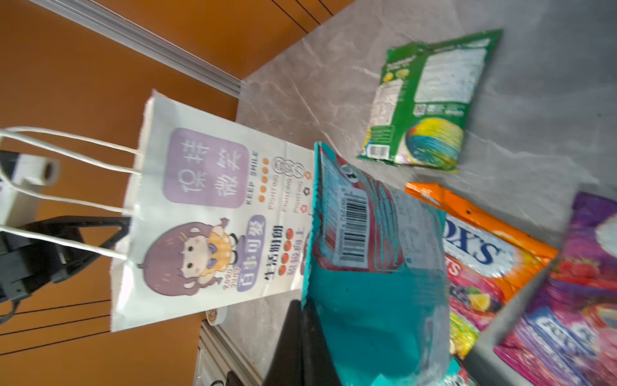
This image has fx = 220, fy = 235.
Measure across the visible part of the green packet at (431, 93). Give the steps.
True size ~ 12.2 cm
Edge pixels: (381, 77), (469, 106)
Apparent size = sqrt((469 - 381)**2 + (106 - 77)**2) = 93 px
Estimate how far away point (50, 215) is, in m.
0.474
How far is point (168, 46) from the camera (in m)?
0.591
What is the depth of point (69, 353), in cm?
49.9
